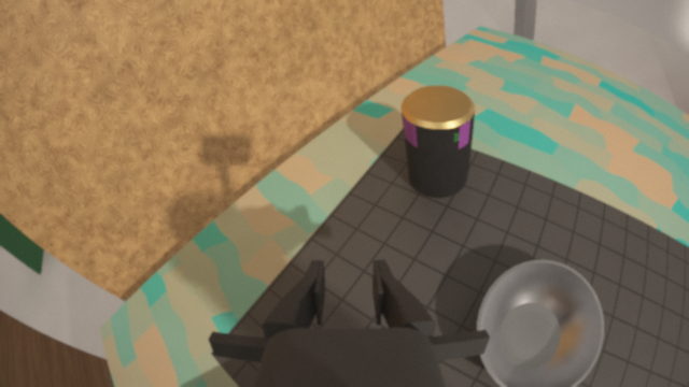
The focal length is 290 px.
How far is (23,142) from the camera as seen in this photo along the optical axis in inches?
8.43

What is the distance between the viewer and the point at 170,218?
18.04 inches

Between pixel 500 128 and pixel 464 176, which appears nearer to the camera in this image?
pixel 464 176

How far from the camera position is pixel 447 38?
1.987m

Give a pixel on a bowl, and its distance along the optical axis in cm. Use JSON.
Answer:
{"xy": [540, 326], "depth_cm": 20.2}

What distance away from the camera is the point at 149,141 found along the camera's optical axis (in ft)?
1.217

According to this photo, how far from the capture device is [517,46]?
0.517 metres

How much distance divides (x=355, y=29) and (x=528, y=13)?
1867 mm

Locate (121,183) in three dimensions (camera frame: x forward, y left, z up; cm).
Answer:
(36.3, 35.7, 1.6)

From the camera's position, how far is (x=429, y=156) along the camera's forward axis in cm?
27.3

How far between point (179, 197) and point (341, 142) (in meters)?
0.302

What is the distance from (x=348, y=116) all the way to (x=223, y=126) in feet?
0.701

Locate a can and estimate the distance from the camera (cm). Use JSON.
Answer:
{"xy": [438, 139], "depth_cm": 25.1}

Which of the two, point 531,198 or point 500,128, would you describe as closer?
point 531,198

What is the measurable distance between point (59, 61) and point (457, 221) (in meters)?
0.545

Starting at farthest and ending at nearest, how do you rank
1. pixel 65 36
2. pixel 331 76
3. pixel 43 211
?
pixel 331 76, pixel 43 211, pixel 65 36

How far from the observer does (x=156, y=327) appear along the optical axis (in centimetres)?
29.3

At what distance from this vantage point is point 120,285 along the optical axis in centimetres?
42.6

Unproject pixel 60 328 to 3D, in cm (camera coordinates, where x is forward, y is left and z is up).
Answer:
(105.5, 183.4, -87.3)
